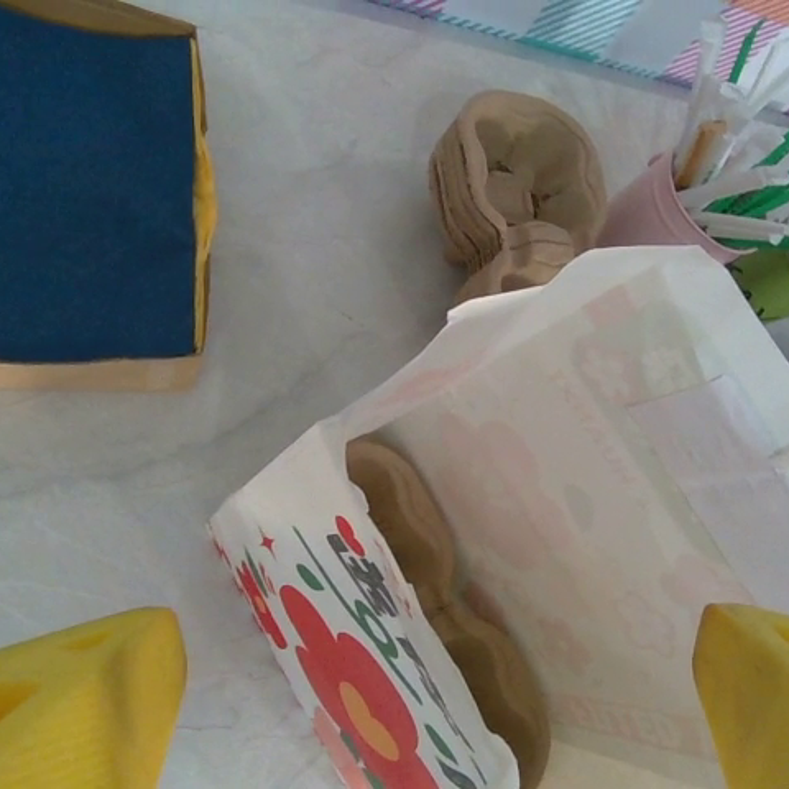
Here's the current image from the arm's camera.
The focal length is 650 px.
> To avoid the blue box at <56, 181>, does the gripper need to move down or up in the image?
Down.
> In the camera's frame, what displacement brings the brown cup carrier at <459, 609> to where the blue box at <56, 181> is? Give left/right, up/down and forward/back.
Left by 8.3 in, up by 9.1 in, back by 1.0 in.
